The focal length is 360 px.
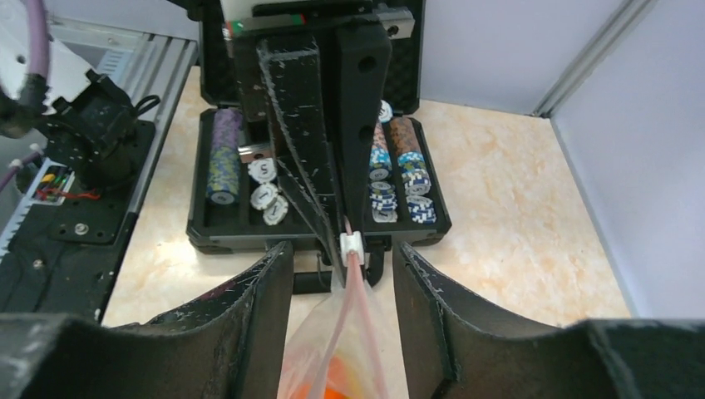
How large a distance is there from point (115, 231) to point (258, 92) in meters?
0.380

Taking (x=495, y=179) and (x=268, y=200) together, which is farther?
(x=495, y=179)

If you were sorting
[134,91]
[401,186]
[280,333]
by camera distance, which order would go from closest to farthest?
[280,333], [401,186], [134,91]

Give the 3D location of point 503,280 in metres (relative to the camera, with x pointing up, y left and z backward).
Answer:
(-0.113, -0.217, -0.516)

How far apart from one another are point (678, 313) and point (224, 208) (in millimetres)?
638

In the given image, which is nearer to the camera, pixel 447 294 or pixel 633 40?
pixel 447 294

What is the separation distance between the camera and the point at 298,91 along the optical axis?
0.142 m

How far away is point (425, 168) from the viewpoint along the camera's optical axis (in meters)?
0.511

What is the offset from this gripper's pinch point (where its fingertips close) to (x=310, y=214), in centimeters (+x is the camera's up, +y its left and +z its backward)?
(1.3, 2.0, -5.5)

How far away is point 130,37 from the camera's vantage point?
0.620 metres

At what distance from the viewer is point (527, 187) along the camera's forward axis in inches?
24.59

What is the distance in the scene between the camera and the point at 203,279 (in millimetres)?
434

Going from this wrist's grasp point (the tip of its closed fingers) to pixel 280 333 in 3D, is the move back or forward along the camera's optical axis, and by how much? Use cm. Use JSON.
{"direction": "back", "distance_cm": 3.3}

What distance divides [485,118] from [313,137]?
62.5 centimetres

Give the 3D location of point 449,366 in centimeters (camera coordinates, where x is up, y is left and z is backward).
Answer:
(-3.1, -1.8, -6.7)

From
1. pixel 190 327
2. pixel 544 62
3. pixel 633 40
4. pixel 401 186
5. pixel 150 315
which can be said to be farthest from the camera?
pixel 544 62

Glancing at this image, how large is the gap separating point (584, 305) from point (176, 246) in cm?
57.2

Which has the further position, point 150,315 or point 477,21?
point 477,21

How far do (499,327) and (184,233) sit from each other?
0.461m

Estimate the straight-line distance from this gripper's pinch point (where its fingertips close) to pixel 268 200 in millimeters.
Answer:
323

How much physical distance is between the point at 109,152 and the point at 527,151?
0.663 metres

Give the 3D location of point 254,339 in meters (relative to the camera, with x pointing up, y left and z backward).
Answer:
(-0.032, 0.023, -0.083)

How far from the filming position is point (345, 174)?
6.62 inches

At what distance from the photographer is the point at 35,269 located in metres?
0.395

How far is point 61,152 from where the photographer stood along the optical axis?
0.376 m

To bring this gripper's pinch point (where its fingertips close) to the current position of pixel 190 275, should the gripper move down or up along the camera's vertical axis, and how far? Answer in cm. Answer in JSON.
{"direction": "down", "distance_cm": 6.9}

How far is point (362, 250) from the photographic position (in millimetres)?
175
